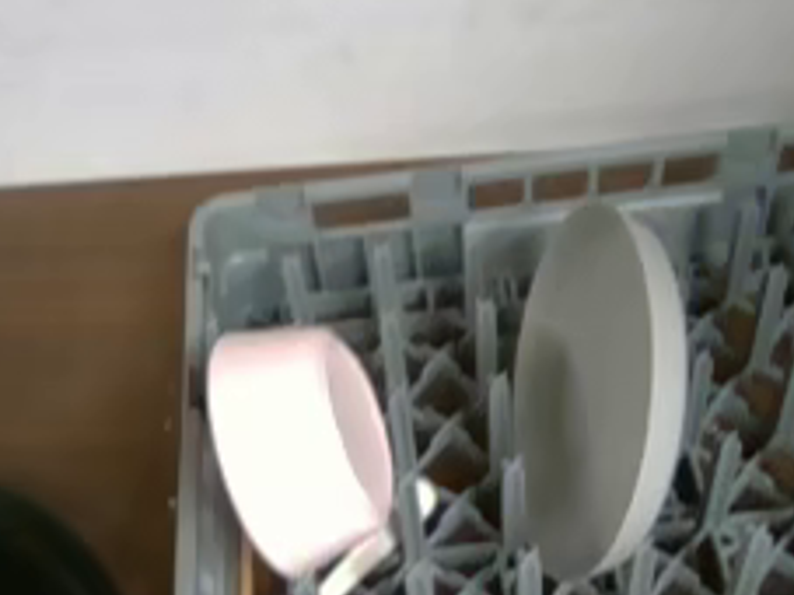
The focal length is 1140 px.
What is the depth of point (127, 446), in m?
0.71
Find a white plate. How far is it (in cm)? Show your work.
Position in the image: (599, 330)
Edge pixels: (599, 204), (599, 568)
Apparent size = 568 − 204 = 364 px
Physical size ≈ 17.7 cm
Depth = focal length × physical size / apparent size = 1140 × 17.7 / 364 = 55.4 cm
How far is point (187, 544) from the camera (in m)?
0.54
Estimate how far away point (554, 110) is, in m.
0.82
